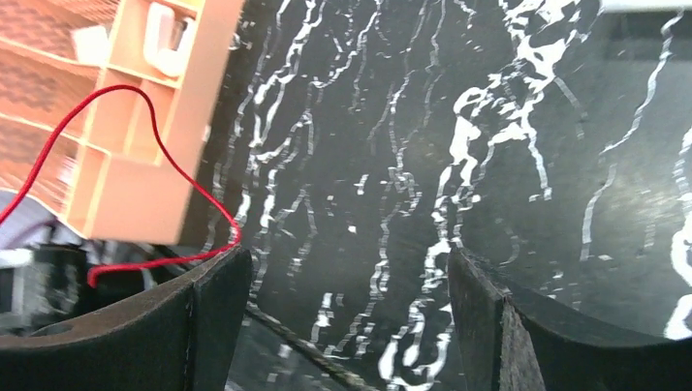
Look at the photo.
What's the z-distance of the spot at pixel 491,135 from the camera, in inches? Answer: 10 in
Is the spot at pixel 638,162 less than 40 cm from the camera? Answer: yes
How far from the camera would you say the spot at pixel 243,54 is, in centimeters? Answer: 44 cm
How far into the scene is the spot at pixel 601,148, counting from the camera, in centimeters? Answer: 22 cm
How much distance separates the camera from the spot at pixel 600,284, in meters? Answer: 0.21 m
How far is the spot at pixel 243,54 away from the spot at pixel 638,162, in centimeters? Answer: 37 cm
